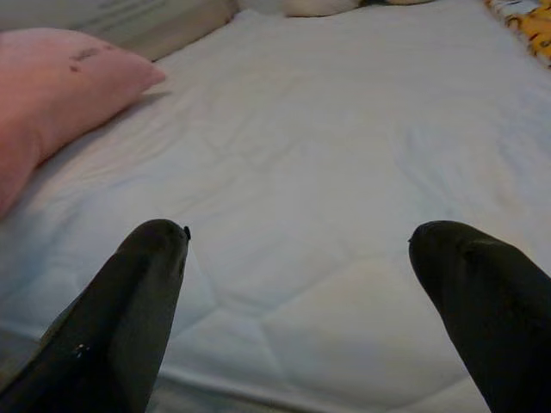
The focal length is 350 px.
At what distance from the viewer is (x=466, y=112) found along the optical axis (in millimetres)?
443

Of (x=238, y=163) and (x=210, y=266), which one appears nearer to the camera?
(x=210, y=266)

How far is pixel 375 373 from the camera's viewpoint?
243 millimetres

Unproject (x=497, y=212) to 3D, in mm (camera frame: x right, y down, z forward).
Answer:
(190, 8, 299)

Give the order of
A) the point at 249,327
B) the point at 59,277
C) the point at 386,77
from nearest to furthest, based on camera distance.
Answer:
the point at 249,327
the point at 59,277
the point at 386,77

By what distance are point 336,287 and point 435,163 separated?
0.185 m

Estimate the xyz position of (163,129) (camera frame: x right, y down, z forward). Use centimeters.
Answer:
(-17.2, -11.3, 53.1)

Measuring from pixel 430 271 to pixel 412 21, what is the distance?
36.25 inches

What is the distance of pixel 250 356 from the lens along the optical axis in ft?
0.900

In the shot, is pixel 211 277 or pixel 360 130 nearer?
pixel 211 277

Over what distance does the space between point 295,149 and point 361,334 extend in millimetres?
244

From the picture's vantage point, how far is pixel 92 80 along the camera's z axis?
0.500m

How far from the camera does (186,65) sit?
2.653 feet

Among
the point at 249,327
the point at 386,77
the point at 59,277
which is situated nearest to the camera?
the point at 249,327

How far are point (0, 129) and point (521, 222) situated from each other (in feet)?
1.757

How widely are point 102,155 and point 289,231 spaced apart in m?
0.312

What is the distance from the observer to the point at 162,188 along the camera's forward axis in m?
0.404

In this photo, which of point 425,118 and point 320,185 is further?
point 425,118

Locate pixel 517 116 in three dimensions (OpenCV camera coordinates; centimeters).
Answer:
(28.9, -10.4, 41.5)

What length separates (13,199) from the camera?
39.5cm

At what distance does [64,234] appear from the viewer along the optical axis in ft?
1.242

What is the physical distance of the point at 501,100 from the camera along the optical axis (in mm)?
456

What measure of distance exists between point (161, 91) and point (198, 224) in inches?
16.91
